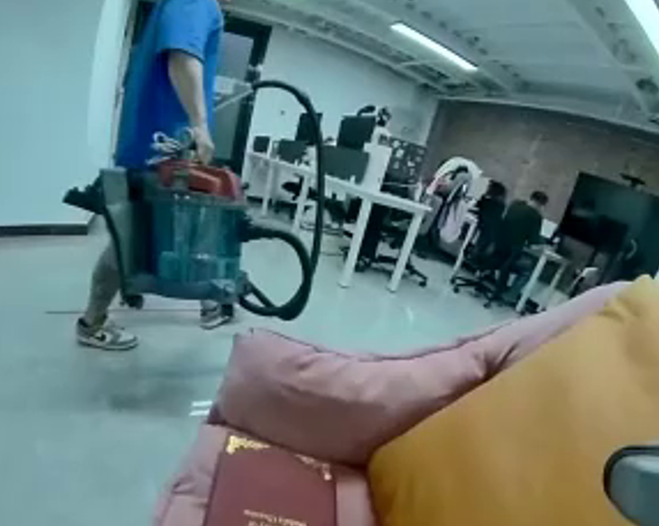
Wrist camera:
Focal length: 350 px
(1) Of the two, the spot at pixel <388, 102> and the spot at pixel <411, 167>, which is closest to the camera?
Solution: the spot at pixel <411, 167>
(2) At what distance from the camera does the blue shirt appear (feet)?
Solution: 4 ft
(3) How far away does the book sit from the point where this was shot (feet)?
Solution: 1 ft
